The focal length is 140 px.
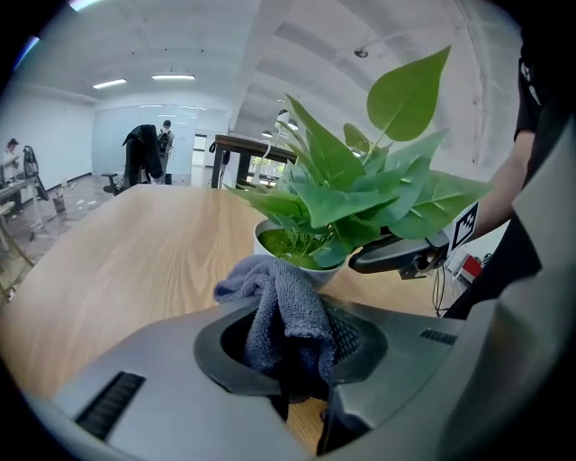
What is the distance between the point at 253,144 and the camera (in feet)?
2.160

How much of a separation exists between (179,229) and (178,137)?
4642 millimetres

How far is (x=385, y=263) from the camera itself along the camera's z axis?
0.413 ft

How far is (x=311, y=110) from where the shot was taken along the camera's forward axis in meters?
3.616

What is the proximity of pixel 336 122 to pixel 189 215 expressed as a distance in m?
5.692

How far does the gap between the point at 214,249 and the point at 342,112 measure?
5265 mm

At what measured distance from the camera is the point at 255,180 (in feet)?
2.591

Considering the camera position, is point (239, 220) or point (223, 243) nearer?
point (223, 243)

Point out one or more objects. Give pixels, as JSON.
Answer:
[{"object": "bunched grey-blue cloth", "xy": [282, 311]}]

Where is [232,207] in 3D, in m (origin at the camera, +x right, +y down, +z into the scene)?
(-0.183, -0.077, 0.440)

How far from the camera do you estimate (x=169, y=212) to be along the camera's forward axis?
0.976 ft

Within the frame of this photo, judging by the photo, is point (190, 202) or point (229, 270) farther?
point (190, 202)

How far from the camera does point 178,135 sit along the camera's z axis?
278.3 cm

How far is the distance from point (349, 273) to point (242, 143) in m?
0.759

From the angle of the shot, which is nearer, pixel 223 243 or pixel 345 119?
pixel 223 243

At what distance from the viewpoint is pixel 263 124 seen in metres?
4.782

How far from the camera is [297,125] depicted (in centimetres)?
321.9

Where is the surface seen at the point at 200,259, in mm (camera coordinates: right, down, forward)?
(-144, 50, 202)
